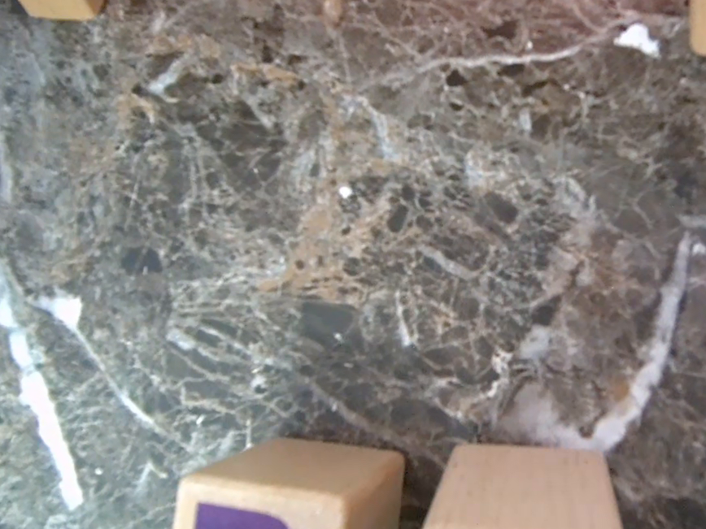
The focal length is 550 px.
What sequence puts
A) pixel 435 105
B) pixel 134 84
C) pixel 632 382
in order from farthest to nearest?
pixel 134 84, pixel 435 105, pixel 632 382

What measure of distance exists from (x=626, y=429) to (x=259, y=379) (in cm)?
7.9

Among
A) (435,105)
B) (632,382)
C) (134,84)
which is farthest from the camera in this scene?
(134,84)

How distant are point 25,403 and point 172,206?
55 mm

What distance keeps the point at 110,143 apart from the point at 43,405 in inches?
2.31

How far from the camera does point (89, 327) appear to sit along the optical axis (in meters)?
0.150

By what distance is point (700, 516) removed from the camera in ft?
0.301

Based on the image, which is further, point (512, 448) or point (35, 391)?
point (35, 391)

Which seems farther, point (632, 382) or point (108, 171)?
point (108, 171)

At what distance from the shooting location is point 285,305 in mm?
130

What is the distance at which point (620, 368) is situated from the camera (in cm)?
10.0

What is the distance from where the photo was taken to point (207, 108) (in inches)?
5.60

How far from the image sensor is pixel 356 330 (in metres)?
0.123

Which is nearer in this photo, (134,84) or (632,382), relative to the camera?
(632,382)

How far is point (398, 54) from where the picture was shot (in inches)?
4.88

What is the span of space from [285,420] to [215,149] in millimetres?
60

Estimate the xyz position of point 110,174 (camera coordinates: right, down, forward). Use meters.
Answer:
(-0.054, -0.020, 0.151)

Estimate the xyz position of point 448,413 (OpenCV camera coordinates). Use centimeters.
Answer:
(2.0, 2.9, 11.3)

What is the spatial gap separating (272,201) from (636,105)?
0.271 ft

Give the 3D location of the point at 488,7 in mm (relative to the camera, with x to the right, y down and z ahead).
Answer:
(30, -53, 116)

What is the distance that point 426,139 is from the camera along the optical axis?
12.0 cm

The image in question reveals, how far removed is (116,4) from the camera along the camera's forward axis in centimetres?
15.4

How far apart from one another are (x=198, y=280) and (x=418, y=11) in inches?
2.98
